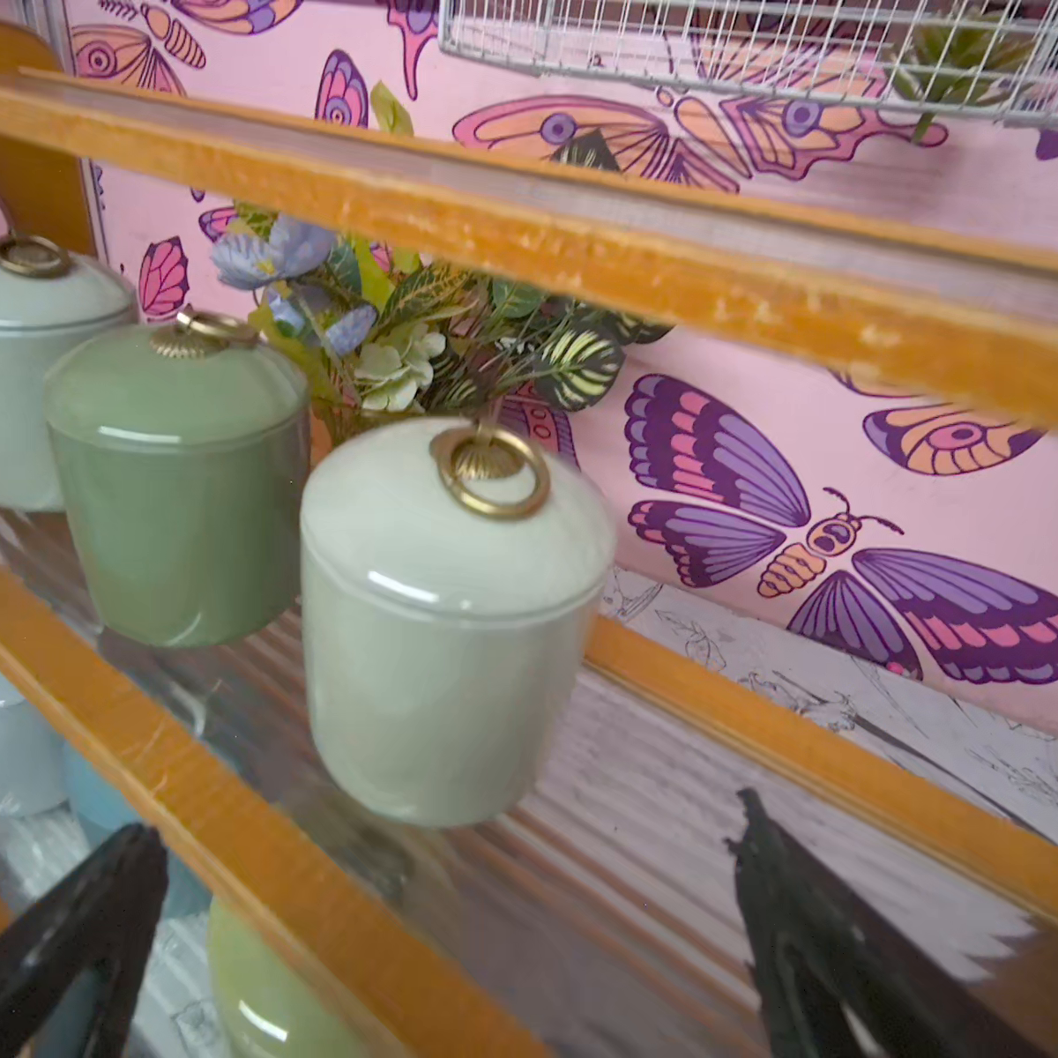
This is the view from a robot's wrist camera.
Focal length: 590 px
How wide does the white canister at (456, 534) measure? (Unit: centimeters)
Around 6.5cm, I'd say.
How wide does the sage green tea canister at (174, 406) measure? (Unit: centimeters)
Around 7.1cm, I'd say.
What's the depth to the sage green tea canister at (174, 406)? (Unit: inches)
Depth: 6.4in.
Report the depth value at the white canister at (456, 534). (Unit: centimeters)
Approximately 12.4cm.
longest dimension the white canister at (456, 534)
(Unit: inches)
Roughly 3.8in at its longest.
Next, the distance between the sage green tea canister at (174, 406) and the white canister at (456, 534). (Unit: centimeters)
approx 9.0cm
